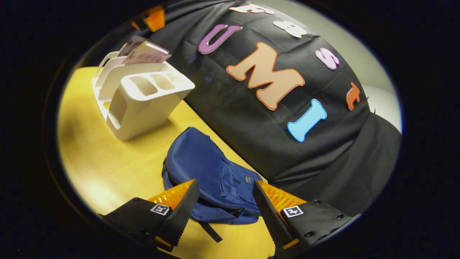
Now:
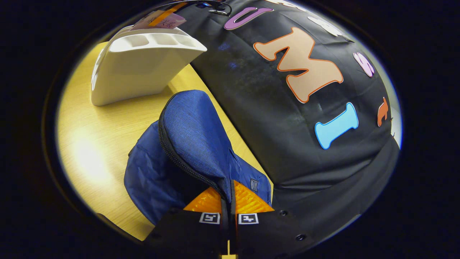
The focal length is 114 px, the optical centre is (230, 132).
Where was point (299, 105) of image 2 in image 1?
[271, 112]
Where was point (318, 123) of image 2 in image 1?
[289, 123]
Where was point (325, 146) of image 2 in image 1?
[301, 140]
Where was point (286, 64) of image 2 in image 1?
[254, 81]
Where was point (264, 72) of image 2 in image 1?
[238, 91]
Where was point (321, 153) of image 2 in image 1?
[299, 146]
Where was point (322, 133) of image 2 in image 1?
[295, 129]
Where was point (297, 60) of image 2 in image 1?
[263, 76]
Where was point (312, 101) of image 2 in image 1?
[280, 106]
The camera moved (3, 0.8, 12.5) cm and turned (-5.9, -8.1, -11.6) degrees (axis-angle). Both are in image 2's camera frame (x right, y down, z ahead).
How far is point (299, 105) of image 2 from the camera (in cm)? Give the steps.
Same point in image 1: (271, 112)
Lens distortion: too large to triangulate
Depth by eye ≈ 42.8 cm
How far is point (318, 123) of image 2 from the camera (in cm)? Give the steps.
Same point in image 1: (289, 123)
Lens distortion: too large to triangulate
Depth by eye ≈ 41.9 cm
